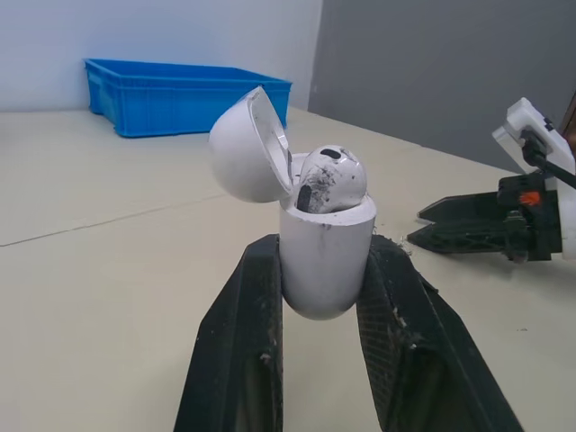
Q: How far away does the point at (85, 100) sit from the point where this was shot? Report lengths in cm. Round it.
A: 60 cm
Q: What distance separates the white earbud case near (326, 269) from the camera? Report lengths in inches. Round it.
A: 3 in
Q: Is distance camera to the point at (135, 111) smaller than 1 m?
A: Yes
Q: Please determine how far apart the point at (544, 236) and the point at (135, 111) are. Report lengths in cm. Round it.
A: 48 cm
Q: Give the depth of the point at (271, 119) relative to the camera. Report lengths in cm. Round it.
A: 8 cm
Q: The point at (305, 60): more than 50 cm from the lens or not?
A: Yes
